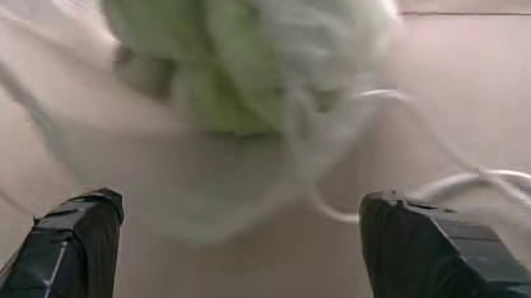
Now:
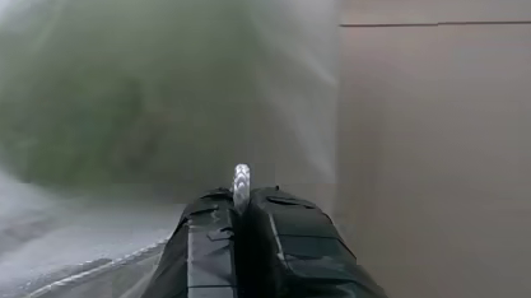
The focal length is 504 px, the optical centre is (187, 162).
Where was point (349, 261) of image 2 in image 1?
on the gripper
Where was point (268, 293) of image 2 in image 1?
on the gripper
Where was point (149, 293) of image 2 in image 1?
on the gripper
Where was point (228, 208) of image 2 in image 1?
on the gripper
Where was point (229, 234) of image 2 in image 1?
on the gripper
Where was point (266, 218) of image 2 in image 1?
on the gripper
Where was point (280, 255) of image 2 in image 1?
on the gripper
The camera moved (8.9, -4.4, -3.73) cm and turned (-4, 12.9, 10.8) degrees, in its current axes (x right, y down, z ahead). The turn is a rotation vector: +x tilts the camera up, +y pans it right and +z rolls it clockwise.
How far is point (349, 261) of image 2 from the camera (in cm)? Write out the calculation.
Same point in image 1: it moves with the camera, so can't triangulate
Depth: about 6.8 cm
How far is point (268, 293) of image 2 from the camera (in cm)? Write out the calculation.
Same point in image 1: it moves with the camera, so can't triangulate
Depth: about 6.7 cm
